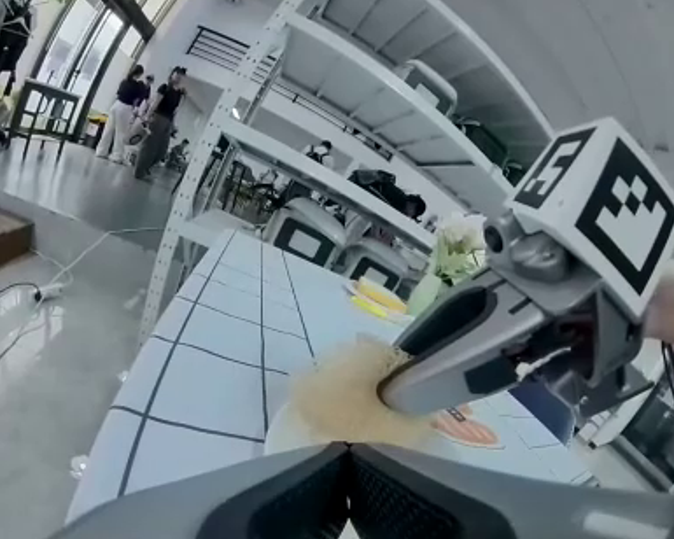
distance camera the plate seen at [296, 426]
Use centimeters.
approximately 14 centimeters
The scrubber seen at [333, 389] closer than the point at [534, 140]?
yes
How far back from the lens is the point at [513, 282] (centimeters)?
approximately 13 centimeters
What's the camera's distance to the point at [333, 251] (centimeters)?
approximately 113 centimeters
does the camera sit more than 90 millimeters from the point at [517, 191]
yes
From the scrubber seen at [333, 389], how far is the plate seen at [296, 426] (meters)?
approximately 0.03 meters
